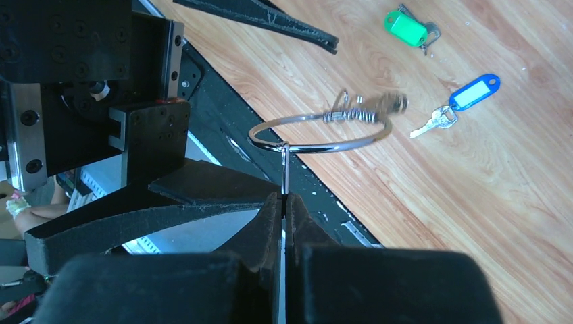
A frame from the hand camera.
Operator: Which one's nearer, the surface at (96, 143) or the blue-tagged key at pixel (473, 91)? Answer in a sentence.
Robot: From the camera's viewpoint, the closer of the surface at (96, 143) and the blue-tagged key at pixel (473, 91) is the surface at (96, 143).
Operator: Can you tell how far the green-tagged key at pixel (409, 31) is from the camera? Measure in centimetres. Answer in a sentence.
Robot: Seen from the camera, the green-tagged key at pixel (409, 31) lies at a depth of 30.1 centimetres.
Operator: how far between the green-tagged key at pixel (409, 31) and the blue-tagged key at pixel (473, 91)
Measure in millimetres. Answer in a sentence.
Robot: distance from the green-tagged key at pixel (409, 31) to the blue-tagged key at pixel (473, 91) is roughly 92 millimetres
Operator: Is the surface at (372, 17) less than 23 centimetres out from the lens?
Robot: No.
